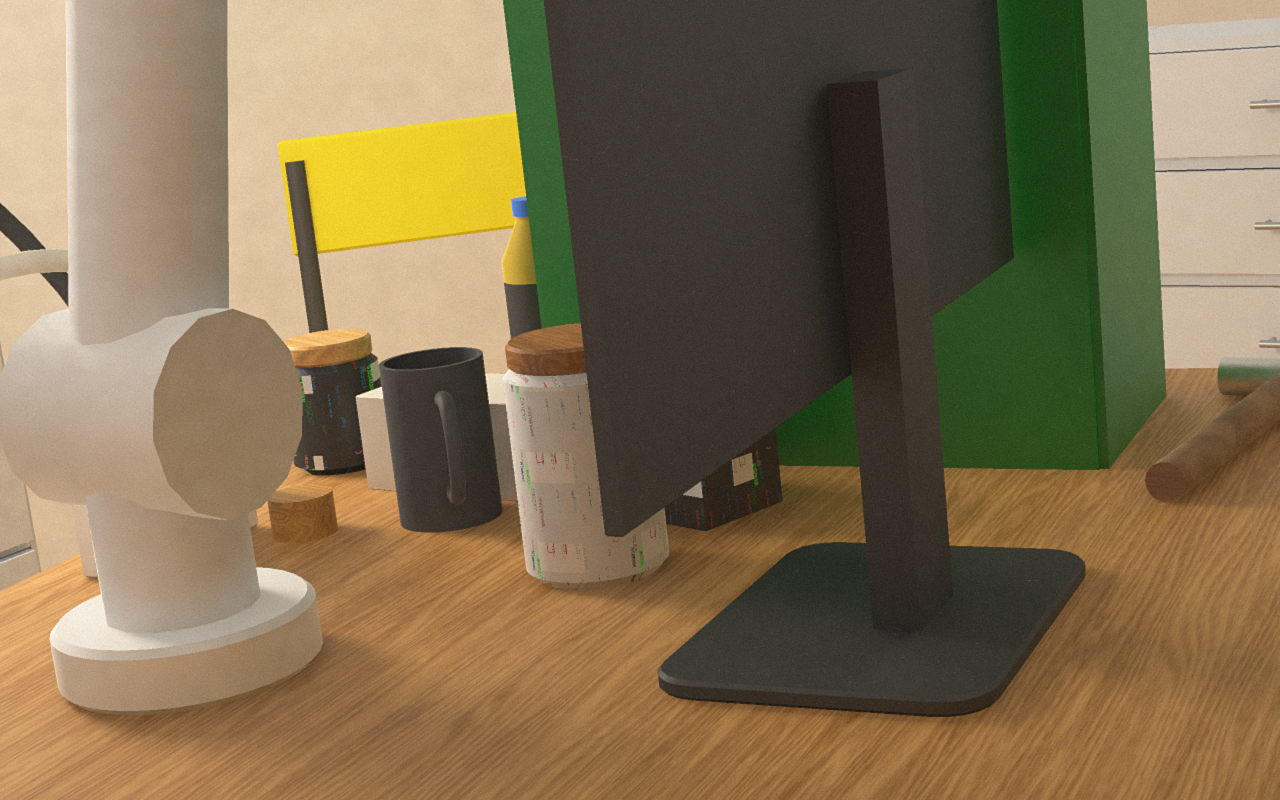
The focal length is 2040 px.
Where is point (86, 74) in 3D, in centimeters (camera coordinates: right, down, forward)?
(-27.7, -16.3, 102.2)

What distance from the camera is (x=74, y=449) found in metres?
1.025

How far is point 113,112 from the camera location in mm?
1016

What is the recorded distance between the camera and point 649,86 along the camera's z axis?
2.564ft

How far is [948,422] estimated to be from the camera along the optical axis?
4.318 ft

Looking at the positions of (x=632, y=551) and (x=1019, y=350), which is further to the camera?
(x=1019, y=350)

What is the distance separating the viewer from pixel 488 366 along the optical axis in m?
4.052

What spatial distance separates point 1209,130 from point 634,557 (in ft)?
6.401

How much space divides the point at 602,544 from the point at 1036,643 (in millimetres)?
267

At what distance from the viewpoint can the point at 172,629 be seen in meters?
1.049

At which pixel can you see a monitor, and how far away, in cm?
[787,294], 91.2 cm

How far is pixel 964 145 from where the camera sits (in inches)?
45.69

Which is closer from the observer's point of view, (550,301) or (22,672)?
(22,672)

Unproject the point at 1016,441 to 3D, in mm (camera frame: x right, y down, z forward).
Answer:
(240, 26, 1300)

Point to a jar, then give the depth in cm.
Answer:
(333, 398), 146.2 cm

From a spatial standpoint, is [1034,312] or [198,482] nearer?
[198,482]

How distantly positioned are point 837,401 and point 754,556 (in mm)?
196

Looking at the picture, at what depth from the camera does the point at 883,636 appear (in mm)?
1001

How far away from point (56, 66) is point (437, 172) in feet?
3.915
